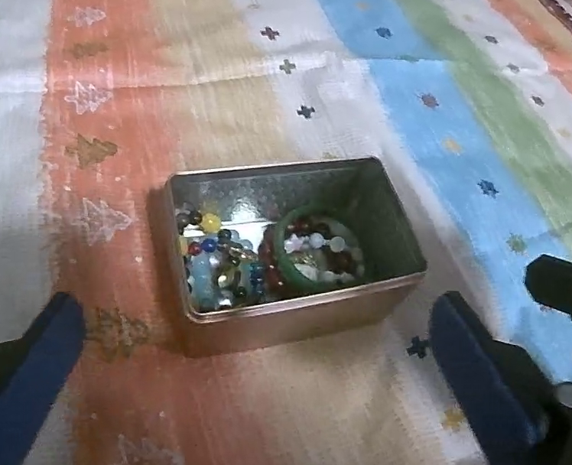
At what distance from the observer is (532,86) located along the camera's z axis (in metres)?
0.535

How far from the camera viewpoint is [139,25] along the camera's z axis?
0.434 m

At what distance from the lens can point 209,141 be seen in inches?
14.82

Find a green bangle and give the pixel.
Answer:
[313,252]

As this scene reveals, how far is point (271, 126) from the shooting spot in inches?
15.69

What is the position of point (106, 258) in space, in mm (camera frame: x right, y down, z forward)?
(-116, 19, 292)

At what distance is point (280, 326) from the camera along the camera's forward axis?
0.262 meters

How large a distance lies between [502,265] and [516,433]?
0.320 meters

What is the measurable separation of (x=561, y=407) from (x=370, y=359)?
9.18 inches

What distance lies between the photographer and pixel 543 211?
0.409 m

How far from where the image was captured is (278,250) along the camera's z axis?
1.029ft

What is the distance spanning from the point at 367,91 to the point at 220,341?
0.294 meters

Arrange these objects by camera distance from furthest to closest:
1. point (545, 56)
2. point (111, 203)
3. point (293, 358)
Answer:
point (545, 56), point (111, 203), point (293, 358)

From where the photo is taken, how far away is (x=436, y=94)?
1.534 ft

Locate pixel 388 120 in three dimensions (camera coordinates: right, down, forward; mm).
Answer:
(98, -104, 430)

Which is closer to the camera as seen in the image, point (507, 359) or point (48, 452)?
point (507, 359)

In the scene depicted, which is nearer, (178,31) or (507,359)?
(507,359)

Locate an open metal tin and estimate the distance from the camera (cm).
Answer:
[294, 328], 27.2 cm

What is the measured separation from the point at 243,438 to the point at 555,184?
1.293 feet
